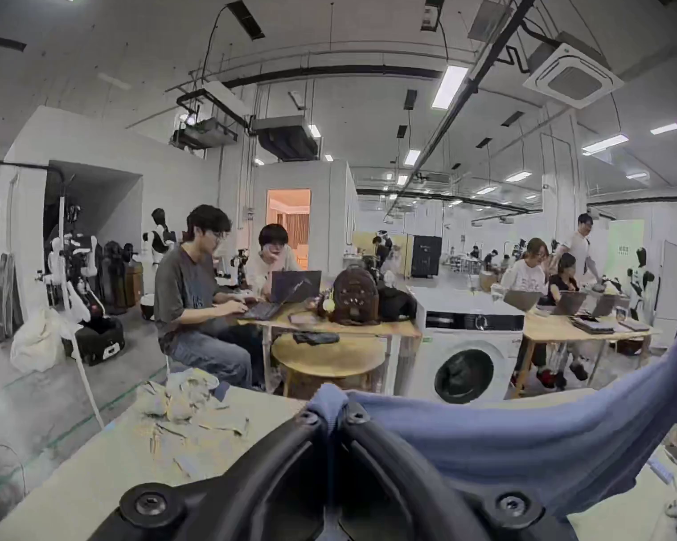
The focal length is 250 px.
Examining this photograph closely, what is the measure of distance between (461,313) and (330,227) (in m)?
5.157

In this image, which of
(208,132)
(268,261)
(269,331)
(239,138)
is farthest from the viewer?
(239,138)

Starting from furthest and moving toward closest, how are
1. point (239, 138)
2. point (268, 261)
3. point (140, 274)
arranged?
point (239, 138) > point (140, 274) > point (268, 261)

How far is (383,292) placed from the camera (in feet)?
4.400

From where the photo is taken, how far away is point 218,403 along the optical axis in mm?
650

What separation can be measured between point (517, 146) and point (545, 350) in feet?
22.300

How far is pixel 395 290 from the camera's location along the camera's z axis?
1341mm

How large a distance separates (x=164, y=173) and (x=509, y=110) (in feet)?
27.871

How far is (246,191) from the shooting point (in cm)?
566.7

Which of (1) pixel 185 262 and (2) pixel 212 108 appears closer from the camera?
(1) pixel 185 262

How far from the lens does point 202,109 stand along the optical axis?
13.379 ft

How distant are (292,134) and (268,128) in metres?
0.494

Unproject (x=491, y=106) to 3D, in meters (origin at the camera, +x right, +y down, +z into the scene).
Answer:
(4.144, -4.503, 5.164)

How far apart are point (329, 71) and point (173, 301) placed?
366.2cm

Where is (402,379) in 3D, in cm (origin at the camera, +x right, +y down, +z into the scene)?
(37.0, 61.8, 133.4)

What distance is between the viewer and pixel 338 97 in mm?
5858

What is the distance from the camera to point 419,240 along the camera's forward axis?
7.368 meters

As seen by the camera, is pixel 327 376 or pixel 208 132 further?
pixel 208 132

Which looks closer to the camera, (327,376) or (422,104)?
(327,376)

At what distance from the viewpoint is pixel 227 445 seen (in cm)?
52.0

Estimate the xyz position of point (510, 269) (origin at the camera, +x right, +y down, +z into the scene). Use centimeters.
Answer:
(157.1, -3.7, 199.8)

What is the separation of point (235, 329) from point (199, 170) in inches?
198.06

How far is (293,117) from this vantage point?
436.6 centimetres
